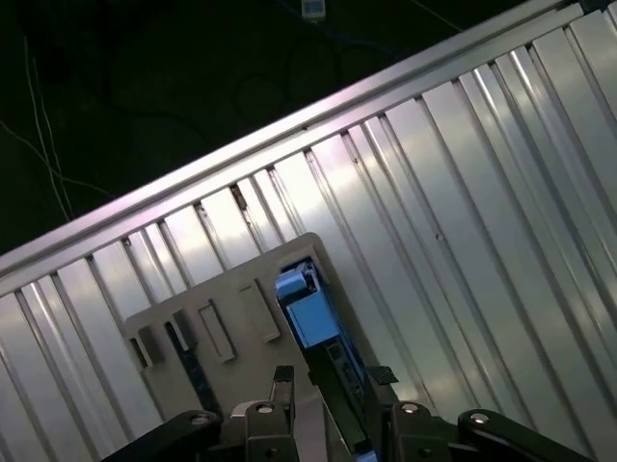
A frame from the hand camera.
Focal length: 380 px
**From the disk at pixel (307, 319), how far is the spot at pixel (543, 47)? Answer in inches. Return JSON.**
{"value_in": 14.2}

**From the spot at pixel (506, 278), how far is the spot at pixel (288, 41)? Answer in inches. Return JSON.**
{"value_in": 42.5}

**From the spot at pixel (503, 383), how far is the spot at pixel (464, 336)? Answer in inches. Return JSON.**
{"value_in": 2.3}

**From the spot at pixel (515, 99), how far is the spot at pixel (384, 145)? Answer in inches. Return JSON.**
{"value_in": 5.3}

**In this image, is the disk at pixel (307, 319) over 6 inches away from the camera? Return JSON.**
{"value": true}

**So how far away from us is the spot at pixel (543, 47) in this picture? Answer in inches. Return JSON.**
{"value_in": 14.5}

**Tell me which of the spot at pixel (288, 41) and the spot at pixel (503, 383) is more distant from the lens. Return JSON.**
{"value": "spot at pixel (288, 41)"}

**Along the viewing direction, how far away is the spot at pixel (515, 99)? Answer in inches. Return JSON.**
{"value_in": 14.5}

